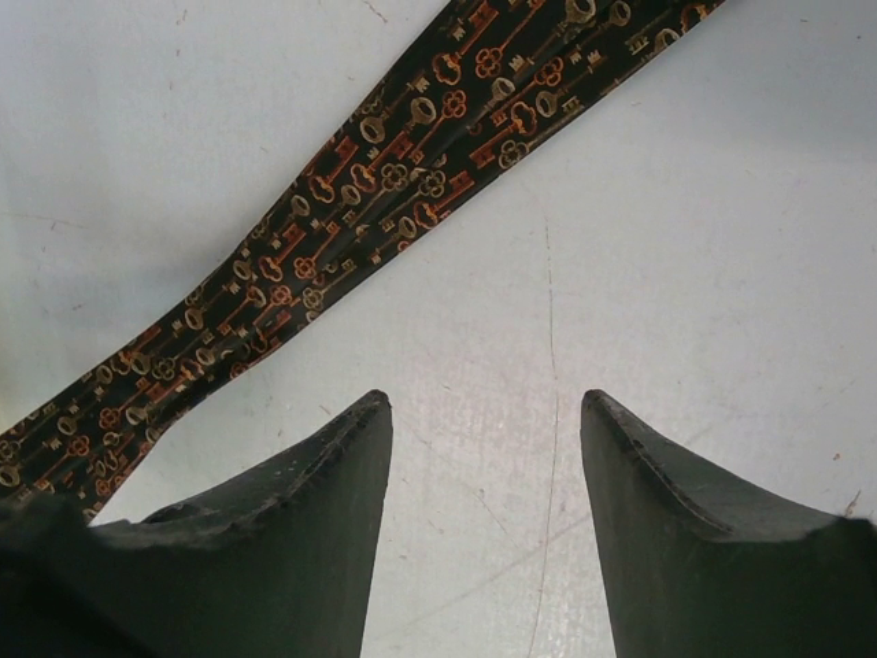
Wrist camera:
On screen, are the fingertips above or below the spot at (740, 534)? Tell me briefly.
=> The fingertips appear above the spot at (740, 534) in the picture.
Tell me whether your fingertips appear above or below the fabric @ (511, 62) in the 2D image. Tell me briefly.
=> In the 2D image, the fingertips are below the fabric @ (511, 62).
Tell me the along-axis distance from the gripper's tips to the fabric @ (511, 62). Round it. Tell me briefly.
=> Around 12 cm forward.
